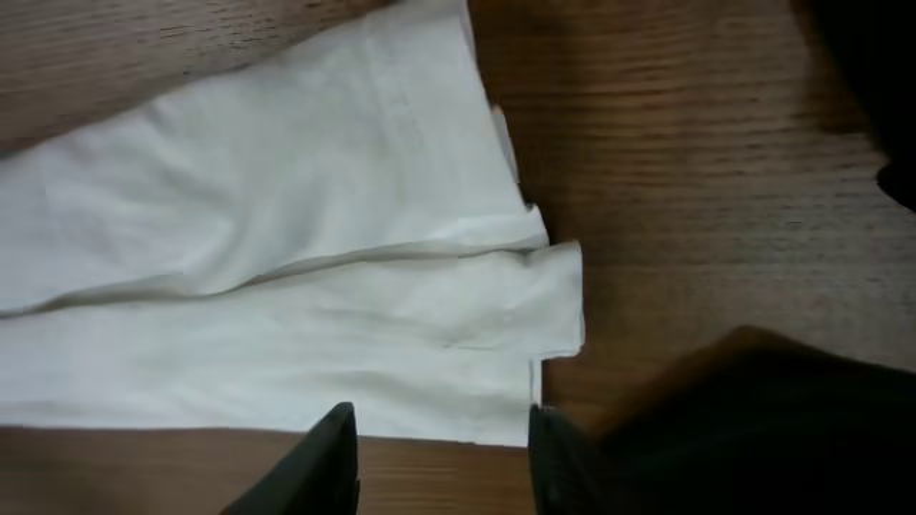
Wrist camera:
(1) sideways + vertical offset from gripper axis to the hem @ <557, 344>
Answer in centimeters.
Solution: Right 3.7 cm; down 2.7 cm
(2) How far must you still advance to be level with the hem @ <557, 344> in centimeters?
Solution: 6.7 cm
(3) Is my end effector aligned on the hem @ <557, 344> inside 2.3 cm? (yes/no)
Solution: No
